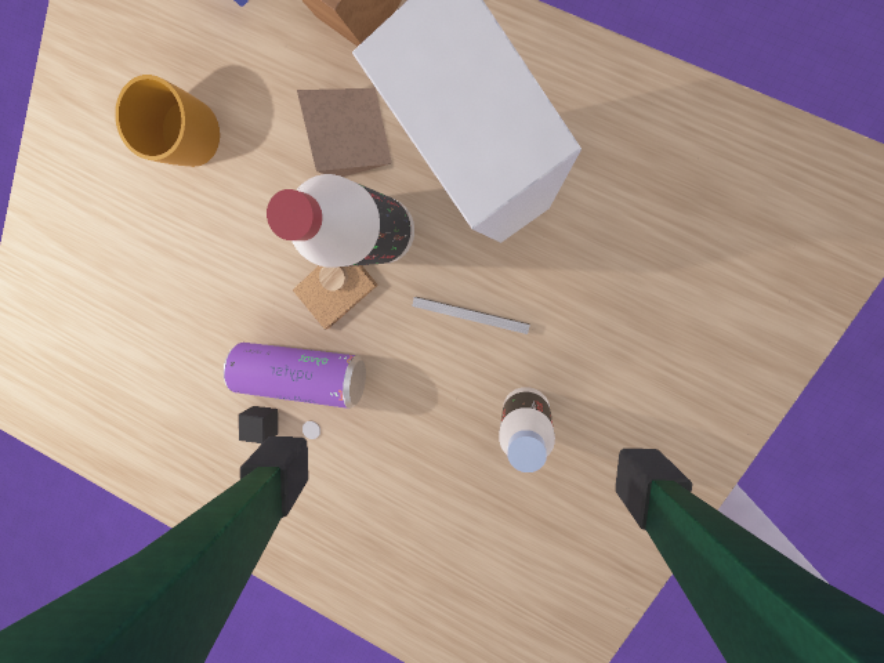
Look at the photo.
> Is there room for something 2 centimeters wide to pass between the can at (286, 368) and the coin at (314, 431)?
Yes
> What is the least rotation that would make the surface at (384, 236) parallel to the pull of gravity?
About 0°
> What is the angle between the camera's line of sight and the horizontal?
About 76°
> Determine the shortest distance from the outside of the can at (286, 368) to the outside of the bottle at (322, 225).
About 9 centimeters
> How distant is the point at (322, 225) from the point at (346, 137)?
About 17 centimeters
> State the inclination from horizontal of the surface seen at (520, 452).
About 0°
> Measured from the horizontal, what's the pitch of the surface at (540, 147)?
About 0°
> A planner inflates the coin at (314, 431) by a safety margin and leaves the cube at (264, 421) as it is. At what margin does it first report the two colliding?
About 3 centimeters
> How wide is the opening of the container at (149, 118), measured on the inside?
About 7 centimeters
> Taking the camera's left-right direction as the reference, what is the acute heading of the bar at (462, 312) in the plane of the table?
About 12°
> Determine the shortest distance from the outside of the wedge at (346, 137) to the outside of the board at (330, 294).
About 6 centimeters
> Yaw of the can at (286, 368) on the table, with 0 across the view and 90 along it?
About 4°
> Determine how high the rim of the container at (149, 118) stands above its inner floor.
About 5 centimeters
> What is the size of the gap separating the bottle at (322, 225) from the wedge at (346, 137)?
About 3 centimeters
